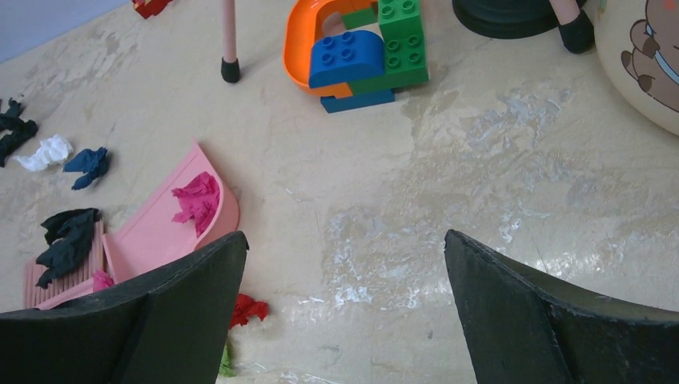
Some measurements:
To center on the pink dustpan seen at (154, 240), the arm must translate left.
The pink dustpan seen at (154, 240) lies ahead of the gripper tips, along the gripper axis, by 13 cm.
